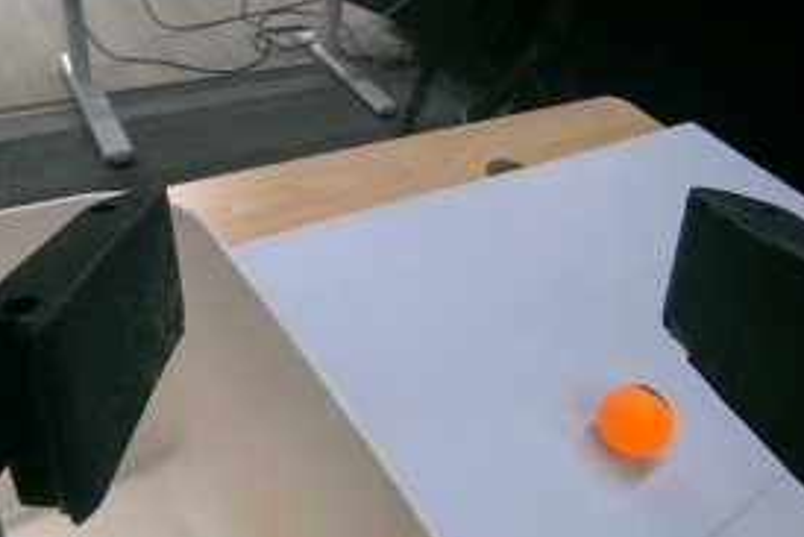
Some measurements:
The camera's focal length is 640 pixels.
* **the orange table tennis ball near x=632, y=412 grasp width (m):** 0.039
* **the orange table tennis ball near x=632, y=412 observed depth (m):** 0.342
